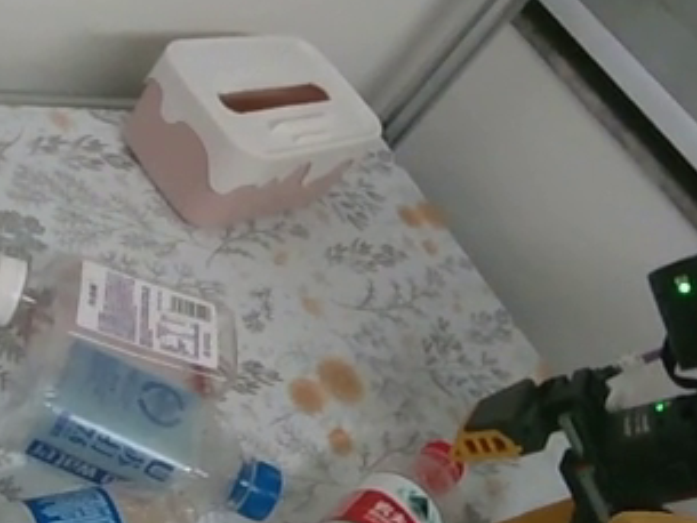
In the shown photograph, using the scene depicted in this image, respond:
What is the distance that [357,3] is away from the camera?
0.879 meters

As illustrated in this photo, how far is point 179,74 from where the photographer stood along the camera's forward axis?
2.101 feet

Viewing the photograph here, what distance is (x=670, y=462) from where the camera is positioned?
515mm

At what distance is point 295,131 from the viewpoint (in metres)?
0.685

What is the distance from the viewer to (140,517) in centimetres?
42.8

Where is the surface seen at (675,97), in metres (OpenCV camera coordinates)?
(0.298, -0.153, 0.868)

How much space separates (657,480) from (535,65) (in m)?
0.548

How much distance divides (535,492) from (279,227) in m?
0.288

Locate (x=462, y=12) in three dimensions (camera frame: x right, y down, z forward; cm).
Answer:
(11.5, -25.6, 93.8)

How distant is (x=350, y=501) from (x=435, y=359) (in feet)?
0.817

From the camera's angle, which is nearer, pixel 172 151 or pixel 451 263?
pixel 172 151

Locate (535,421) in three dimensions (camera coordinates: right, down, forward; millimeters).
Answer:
(110, 95, 558)

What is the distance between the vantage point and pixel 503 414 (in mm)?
563

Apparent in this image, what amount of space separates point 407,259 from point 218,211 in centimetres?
22.5

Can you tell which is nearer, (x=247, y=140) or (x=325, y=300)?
(x=247, y=140)

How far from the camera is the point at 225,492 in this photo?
503 millimetres

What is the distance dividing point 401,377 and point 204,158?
23.0 centimetres

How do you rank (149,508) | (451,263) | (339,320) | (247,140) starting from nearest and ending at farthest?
1. (149,508)
2. (247,140)
3. (339,320)
4. (451,263)

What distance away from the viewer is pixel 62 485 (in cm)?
47.6

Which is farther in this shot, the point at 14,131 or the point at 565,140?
the point at 565,140

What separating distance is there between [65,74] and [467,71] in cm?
46.5

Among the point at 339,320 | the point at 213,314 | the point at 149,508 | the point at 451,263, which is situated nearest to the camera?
the point at 149,508

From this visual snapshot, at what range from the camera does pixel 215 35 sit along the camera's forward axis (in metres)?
0.792
